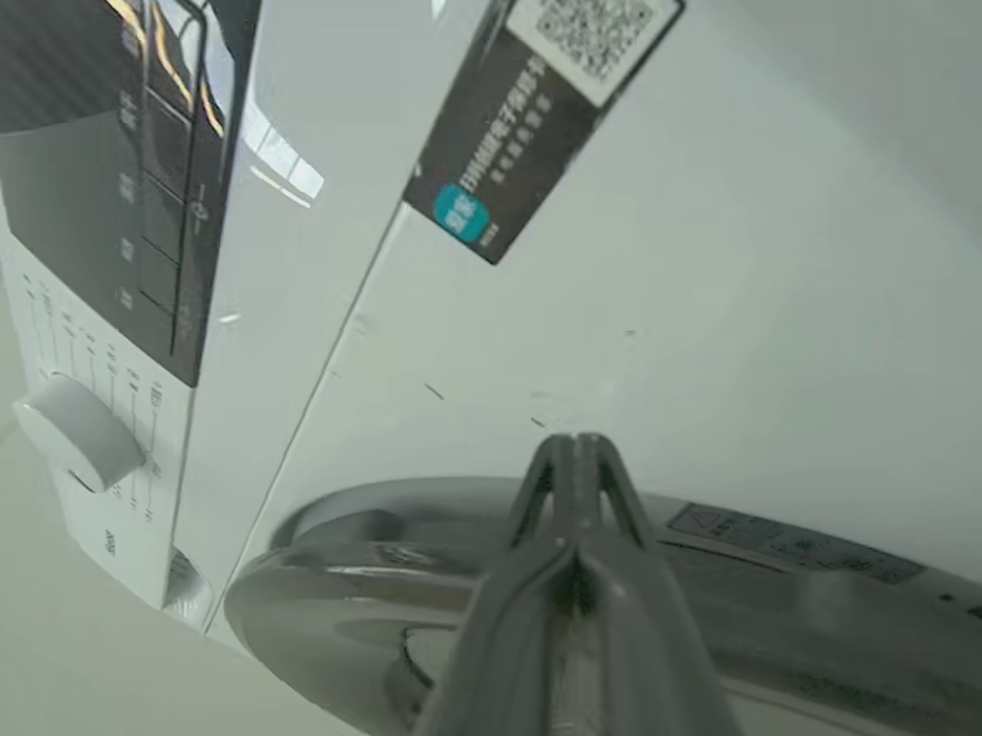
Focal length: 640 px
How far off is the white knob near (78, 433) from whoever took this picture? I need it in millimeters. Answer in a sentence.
Measured from the camera, the white knob near (78, 433) is 295 mm away.
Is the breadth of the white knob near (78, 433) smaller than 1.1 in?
No.
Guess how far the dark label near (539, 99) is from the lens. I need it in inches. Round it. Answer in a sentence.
The dark label near (539, 99) lies at roughly 5 in from the camera.
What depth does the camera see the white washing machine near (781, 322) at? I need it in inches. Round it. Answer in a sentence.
From the viewpoint of this photo, the white washing machine near (781, 322) is 6 in away.
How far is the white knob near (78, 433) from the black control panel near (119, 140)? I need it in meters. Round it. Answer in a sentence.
The white knob near (78, 433) and the black control panel near (119, 140) sit about 0.17 m from each other.
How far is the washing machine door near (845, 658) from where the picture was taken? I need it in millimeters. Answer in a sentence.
The distance from the camera to the washing machine door near (845, 658) is 178 mm.
